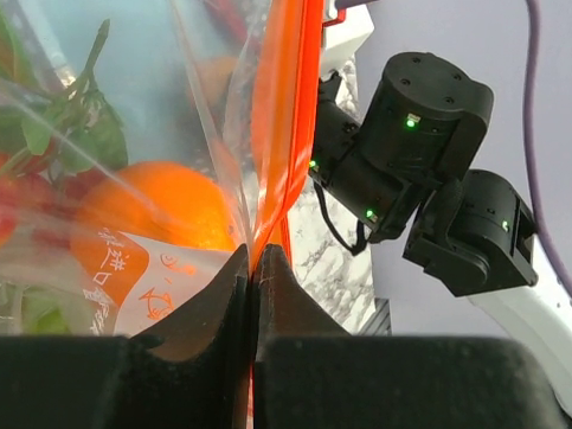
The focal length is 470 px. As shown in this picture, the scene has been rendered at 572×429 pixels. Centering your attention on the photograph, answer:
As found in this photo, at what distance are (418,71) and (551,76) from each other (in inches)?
21.39

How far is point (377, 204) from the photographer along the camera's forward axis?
32.1cm

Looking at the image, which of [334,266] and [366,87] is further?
[366,87]

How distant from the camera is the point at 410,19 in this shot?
76.6 cm

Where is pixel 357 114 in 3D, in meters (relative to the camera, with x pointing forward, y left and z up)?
(0.807, -0.124, 0.175)

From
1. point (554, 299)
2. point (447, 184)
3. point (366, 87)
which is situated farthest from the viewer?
point (366, 87)

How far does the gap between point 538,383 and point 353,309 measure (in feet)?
2.701

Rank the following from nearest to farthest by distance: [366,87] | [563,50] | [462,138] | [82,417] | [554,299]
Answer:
[82,417]
[462,138]
[554,299]
[563,50]
[366,87]

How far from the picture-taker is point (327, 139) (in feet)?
1.098

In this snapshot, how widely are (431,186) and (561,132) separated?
534mm

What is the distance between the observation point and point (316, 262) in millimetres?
705

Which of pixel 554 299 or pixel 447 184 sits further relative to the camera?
pixel 554 299

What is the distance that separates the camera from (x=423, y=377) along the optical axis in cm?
3.2

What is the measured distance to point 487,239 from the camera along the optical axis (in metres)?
0.302

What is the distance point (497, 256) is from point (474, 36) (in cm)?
54.6

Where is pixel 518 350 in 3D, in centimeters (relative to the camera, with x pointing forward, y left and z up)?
(3.4, -1.7, -1.0)

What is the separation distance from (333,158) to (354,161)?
0.67 inches

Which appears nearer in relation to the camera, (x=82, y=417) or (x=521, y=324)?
(x=82, y=417)

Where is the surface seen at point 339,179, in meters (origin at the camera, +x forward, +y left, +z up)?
(0.331, -0.038, 0.025)

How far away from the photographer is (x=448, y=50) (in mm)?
753

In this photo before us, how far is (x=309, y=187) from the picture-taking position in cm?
67.3

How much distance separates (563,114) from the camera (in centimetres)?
70.4

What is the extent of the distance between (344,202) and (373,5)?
0.579 metres
